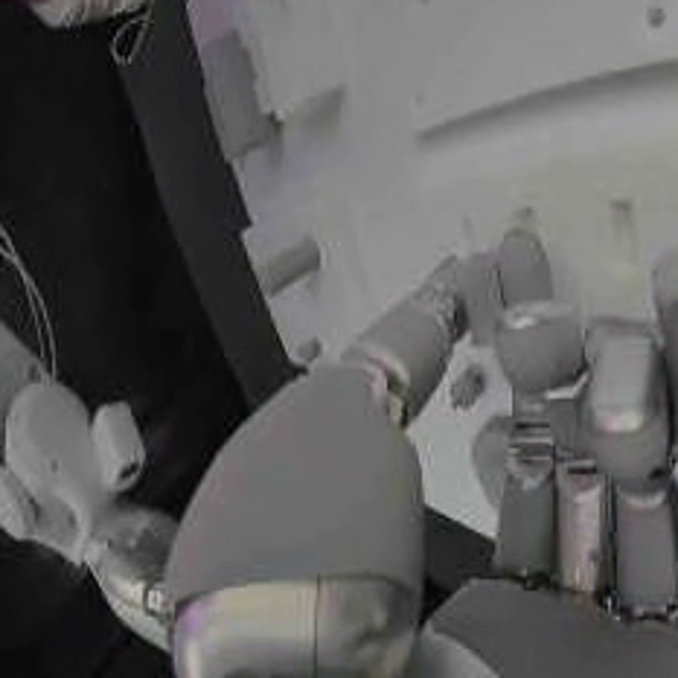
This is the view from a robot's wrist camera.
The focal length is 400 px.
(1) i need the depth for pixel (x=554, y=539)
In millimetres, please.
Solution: 90 mm.
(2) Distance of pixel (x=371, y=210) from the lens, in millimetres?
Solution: 208 mm.
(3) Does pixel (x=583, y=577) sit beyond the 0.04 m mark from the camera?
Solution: Yes.
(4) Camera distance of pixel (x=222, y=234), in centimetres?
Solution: 44.1 cm.
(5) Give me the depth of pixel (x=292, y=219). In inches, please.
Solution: 10.3 in.
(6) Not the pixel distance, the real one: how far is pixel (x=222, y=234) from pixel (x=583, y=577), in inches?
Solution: 17.0 in.
